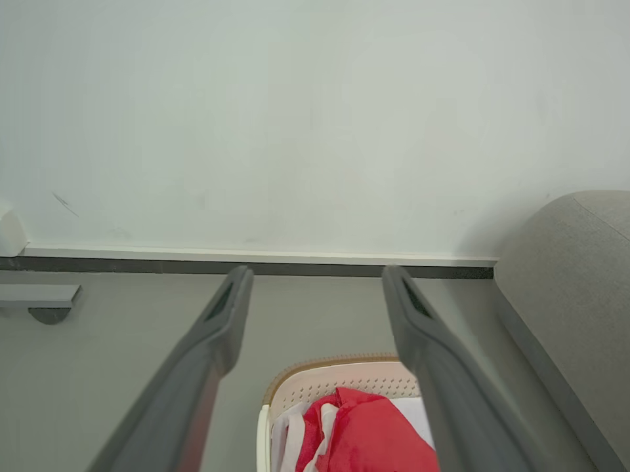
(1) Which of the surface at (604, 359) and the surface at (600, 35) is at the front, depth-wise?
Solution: surface at (604, 359)
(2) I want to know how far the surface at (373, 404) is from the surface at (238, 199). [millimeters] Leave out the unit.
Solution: 440
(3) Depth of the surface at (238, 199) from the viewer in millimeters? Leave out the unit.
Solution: 643
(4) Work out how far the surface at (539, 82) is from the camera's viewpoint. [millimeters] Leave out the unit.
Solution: 579
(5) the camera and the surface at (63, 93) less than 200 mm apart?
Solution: no
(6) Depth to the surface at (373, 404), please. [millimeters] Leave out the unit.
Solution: 419
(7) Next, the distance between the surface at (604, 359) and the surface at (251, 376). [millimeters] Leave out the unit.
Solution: 548
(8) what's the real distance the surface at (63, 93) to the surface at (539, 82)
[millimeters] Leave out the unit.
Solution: 809
